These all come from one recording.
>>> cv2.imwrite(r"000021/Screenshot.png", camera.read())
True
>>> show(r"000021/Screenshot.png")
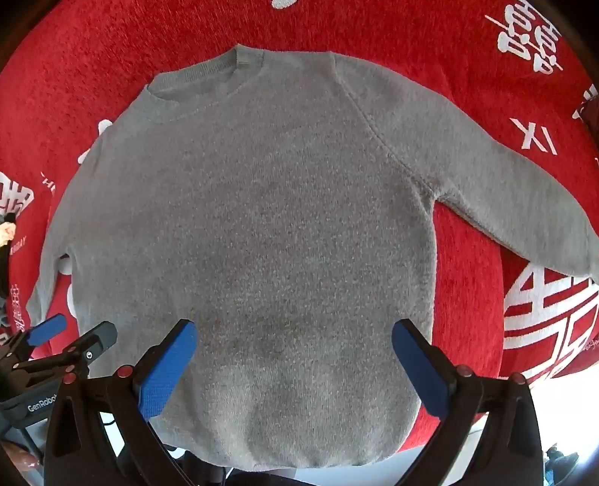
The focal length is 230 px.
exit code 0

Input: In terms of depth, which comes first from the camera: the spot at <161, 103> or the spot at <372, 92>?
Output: spot at <372, 92>
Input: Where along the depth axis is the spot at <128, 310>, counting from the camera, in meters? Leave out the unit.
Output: 0.161
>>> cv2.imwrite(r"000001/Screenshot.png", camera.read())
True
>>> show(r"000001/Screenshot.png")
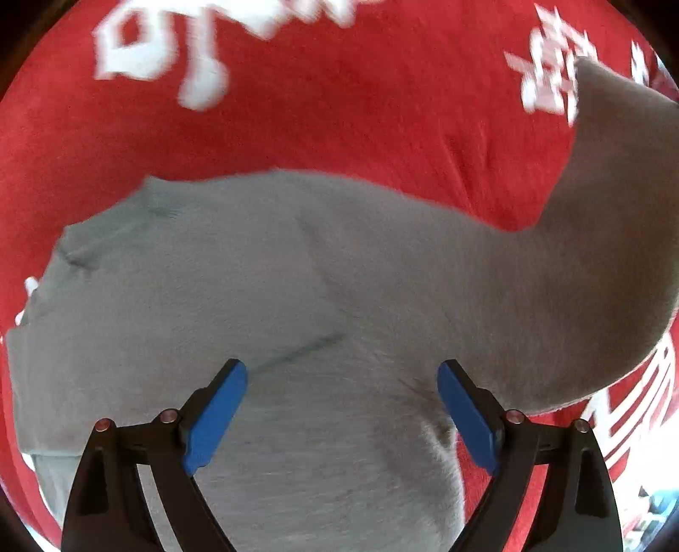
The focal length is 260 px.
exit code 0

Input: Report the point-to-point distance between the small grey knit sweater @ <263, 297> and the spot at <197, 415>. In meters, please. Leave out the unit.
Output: 0.081
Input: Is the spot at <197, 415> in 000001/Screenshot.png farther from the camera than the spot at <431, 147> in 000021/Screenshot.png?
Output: nope
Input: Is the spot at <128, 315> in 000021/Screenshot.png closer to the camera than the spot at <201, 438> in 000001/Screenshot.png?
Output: nope
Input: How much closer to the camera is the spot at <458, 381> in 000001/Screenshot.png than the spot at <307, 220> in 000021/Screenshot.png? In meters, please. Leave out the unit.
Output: 0.062
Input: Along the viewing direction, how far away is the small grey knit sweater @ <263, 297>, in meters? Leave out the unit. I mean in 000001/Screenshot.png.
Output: 0.140
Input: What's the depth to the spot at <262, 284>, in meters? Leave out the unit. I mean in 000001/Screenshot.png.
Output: 0.142
